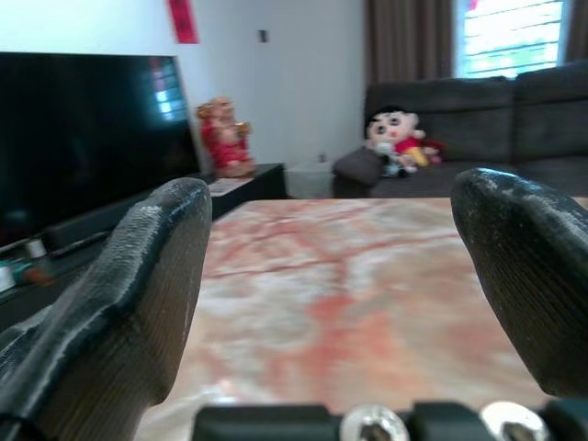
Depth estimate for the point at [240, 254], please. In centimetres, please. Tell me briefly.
The camera is 63.1 cm from the point at [240, 254].
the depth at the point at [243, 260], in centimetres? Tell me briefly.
It's 60.9 cm away.
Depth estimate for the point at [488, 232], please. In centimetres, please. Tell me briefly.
I'd estimate 8.1 cm.
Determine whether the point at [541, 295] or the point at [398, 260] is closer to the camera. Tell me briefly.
Should be the point at [541, 295].
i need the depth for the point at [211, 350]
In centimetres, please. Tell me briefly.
Approximately 40.4 cm.
